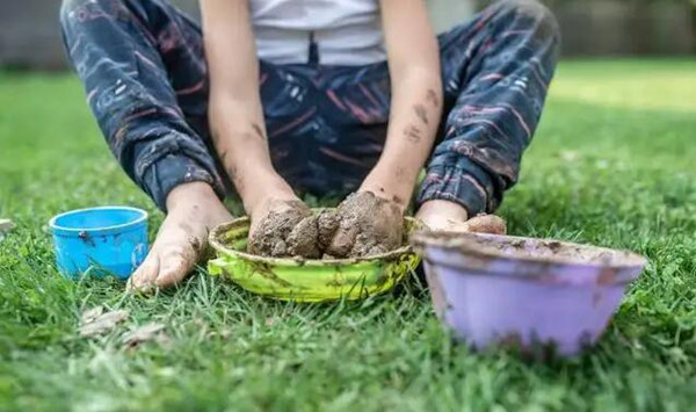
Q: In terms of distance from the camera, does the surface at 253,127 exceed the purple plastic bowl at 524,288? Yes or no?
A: yes
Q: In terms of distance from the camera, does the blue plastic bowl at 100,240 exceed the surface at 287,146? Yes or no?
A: no
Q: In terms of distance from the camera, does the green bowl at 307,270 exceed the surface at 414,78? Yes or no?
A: no
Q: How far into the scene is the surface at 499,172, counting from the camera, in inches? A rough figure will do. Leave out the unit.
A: 55
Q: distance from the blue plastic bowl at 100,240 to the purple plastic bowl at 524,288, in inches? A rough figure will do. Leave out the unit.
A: 18
